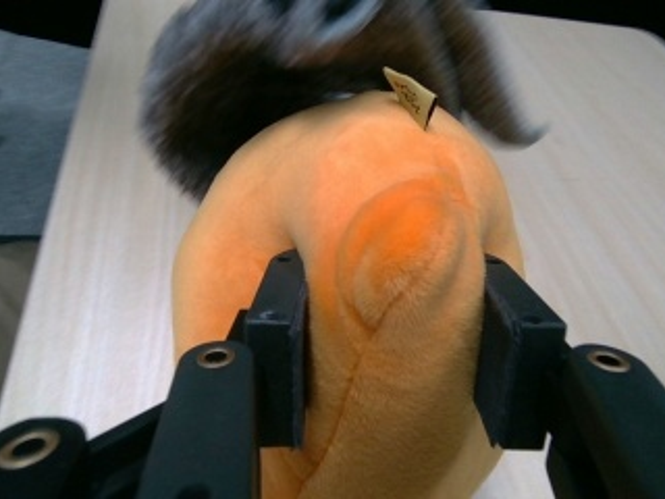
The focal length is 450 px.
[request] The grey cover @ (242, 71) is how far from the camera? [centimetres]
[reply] I'd estimate 14.0 centimetres.
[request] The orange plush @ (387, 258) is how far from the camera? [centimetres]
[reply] I'd estimate 7.4 centimetres.
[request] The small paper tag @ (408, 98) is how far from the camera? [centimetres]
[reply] I'd estimate 9.5 centimetres.
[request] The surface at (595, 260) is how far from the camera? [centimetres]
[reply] I'd estimate 27.4 centimetres.
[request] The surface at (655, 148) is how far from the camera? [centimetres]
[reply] I'd estimate 37.3 centimetres.
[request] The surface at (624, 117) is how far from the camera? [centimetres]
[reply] I'd estimate 39.8 centimetres.
